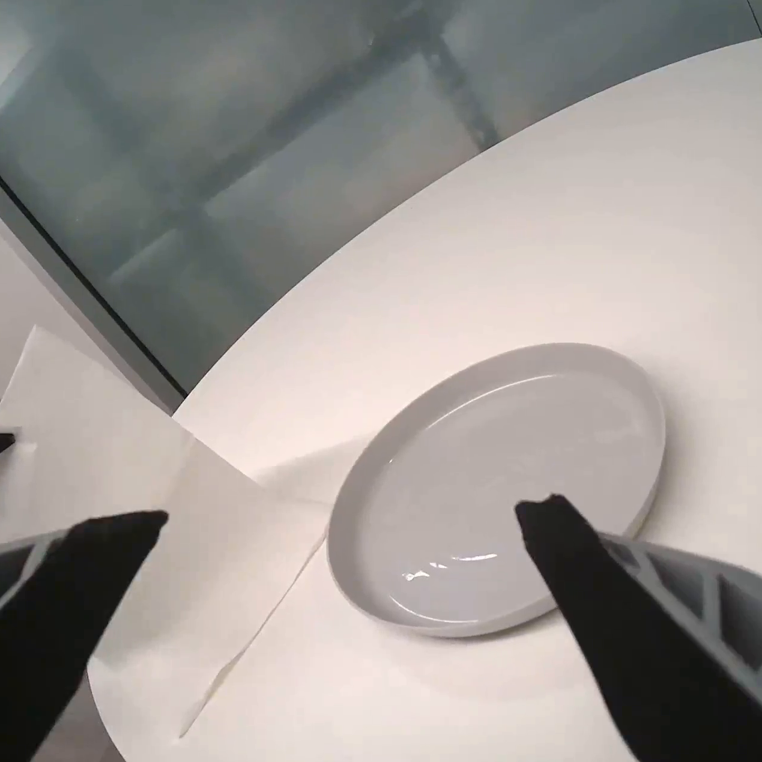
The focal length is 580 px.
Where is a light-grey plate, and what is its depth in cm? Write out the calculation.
Pixel: (426, 550)
Edges: (365, 612), (633, 363)
Apparent size = sqrt((633 - 365)^2 + (612 - 363)^2) = 366 px
Real size: about 18.0 cm
Distance from the camera = focal length * real size / apparent size = 580 * 18.0 / 366 = 28.5 cm
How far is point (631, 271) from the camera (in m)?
0.38
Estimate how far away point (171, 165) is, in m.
1.14
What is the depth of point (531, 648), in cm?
21.7
